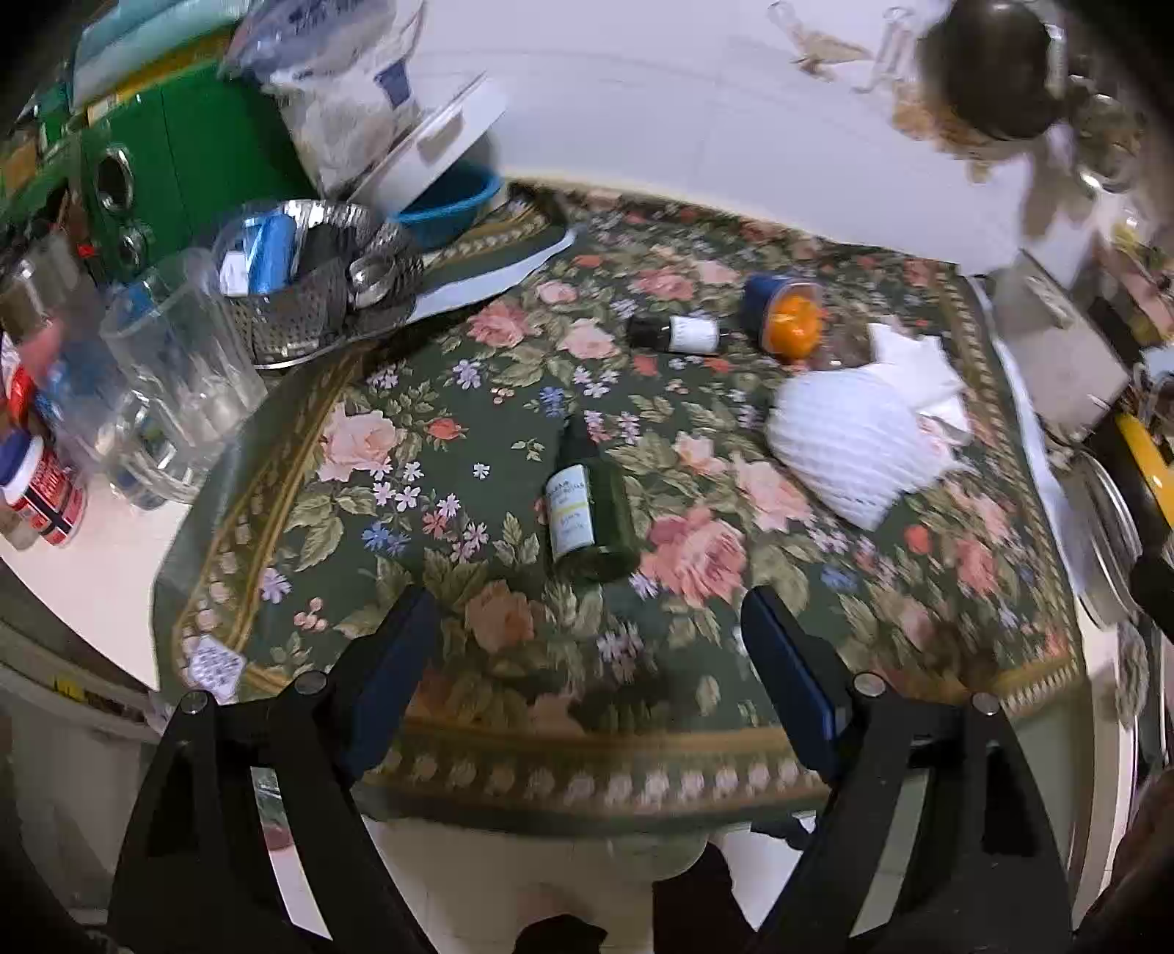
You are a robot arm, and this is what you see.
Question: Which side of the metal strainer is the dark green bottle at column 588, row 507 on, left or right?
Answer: right

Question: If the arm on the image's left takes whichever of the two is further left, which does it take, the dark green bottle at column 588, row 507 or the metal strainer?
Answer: the metal strainer

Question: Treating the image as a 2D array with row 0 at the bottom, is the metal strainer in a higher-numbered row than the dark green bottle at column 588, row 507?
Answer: yes

